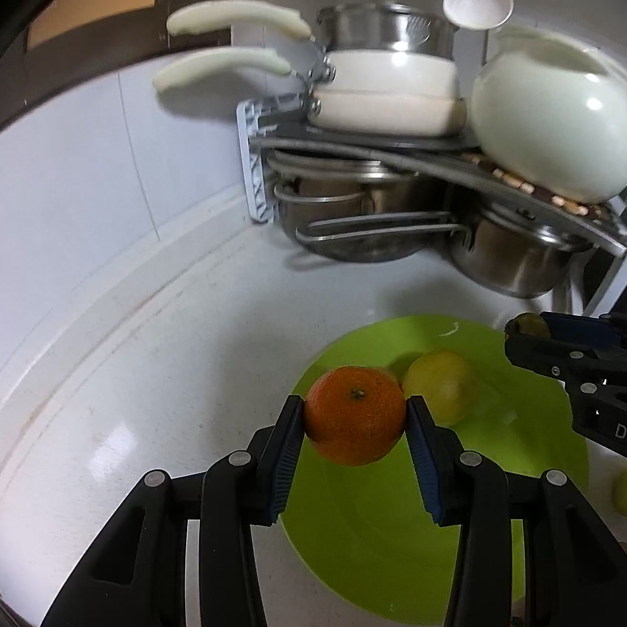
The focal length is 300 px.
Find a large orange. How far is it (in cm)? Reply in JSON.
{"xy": [353, 408], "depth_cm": 9.9}
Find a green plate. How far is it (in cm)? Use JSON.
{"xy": [361, 527], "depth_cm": 14.0}
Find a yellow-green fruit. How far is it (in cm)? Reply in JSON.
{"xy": [442, 377], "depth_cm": 16.4}
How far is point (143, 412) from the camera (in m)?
0.18
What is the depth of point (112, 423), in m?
0.17
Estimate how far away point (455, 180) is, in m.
0.20
